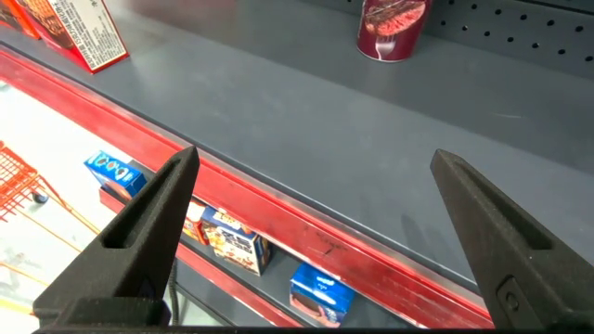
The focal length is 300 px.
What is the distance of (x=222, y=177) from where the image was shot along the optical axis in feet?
0.887

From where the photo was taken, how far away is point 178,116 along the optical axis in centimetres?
30.3

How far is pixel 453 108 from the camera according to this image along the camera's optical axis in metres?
0.324

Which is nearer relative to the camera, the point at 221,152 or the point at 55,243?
the point at 221,152

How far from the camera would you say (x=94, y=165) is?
65.0 centimetres

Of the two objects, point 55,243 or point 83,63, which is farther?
point 55,243

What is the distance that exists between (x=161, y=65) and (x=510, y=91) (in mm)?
400

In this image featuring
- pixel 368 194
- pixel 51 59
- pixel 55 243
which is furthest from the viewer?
pixel 55 243

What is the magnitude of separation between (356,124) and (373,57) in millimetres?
113

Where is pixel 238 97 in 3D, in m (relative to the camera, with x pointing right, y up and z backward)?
(-0.063, 0.074, -0.321)

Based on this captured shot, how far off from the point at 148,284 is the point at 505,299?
0.311 feet

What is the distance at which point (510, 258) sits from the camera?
8.0 cm

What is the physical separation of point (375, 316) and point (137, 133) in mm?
462

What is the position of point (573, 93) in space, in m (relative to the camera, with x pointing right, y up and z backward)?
(0.306, 0.084, -0.340)

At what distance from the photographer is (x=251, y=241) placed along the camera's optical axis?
1.553 ft

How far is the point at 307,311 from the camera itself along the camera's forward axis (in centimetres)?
49.8

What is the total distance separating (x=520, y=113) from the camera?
321 millimetres

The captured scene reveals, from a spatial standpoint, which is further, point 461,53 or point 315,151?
point 461,53

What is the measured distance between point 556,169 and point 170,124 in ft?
1.202

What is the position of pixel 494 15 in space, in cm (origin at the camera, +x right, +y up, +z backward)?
(21.9, 17.2, -34.1)

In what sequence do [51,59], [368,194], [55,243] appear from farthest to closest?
[55,243] > [51,59] > [368,194]

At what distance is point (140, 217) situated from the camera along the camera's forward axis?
0.087 meters

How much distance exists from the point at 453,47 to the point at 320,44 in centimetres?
16.7
